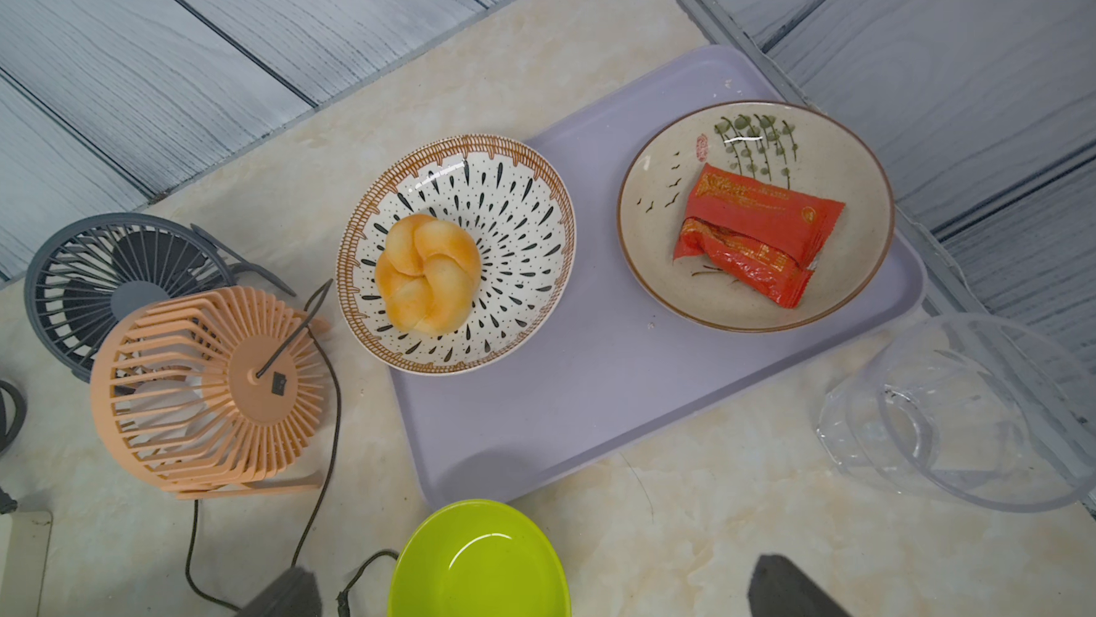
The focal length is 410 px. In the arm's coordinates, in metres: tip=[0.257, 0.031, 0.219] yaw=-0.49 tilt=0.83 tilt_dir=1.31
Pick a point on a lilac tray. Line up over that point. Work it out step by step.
Lilac tray: pixel (568, 405)
Spot straight below the gripper: (587, 523)
Offset right in the image: about -0.010 m
Offset up in the image: about 0.076 m
Image right, in the arm's axes = (cos(yaw), sin(yaw)) = (cos(-0.49), sin(-0.49)) = (0.882, -0.471)
Image up, in the arm's axes = (-sin(yaw), cos(yaw)) = (0.471, 0.882)
Move = offset right * image right + offset up * image up = -0.010 * (0.882, -0.471) + 0.076 * (0.471, 0.882) = (0.027, 0.072) m
New position = tip + move = (0.257, 0.031) + (0.027, 0.072) = (0.284, 0.103) m
Distance to move = sqrt(0.027^2 + 0.072^2) = 0.077 m
Lined up to begin with (within 0.02 m)? 0.077 >= 0.02, so no
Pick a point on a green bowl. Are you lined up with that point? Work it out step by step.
Green bowl: pixel (478, 590)
Spot straight below the gripper: (587, 523)
Offset right in the image: about -0.074 m
Offset up in the image: about -0.040 m
Image right, in the arm's axes = (cos(yaw), sin(yaw)) = (cos(-0.49), sin(-0.49)) = (0.882, -0.471)
Image up, in the arm's axes = (-sin(yaw), cos(yaw)) = (0.471, 0.882)
Move = offset right * image right + offset up * image up = -0.074 * (0.882, -0.471) + (-0.040) * (0.471, 0.882) = (-0.084, 0.000) m
New position = tip + move = (0.257, 0.031) + (-0.084, 0.000) = (0.173, 0.031) m
Distance to move = sqrt((-0.084)^2 + 0.000^2) = 0.084 m
Lined up (within 0.02 m)? 0.084 >= 0.02, so no
